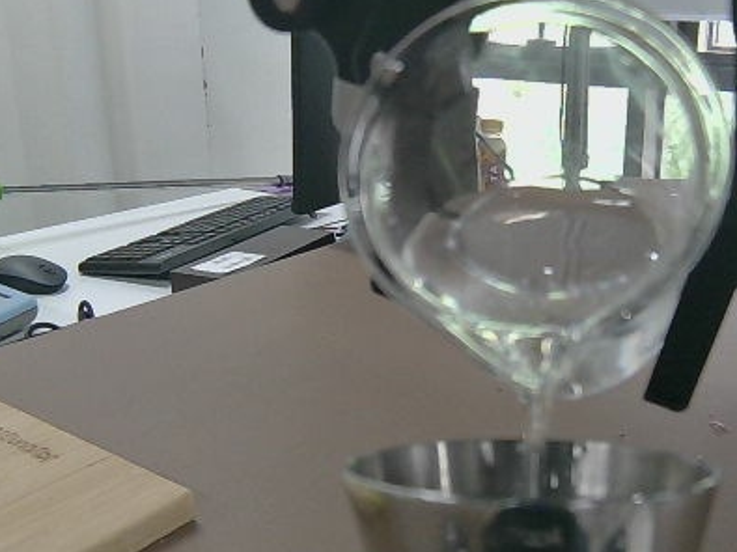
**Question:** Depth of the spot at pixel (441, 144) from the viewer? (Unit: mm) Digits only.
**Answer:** 126

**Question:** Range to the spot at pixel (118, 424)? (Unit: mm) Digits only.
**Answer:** 554

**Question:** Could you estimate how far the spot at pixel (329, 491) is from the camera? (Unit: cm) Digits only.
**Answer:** 47

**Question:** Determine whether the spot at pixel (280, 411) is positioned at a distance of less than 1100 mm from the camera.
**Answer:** Yes.

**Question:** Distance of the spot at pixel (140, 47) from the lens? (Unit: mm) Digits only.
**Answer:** 2465

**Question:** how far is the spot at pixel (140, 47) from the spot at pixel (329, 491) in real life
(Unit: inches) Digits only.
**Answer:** 87

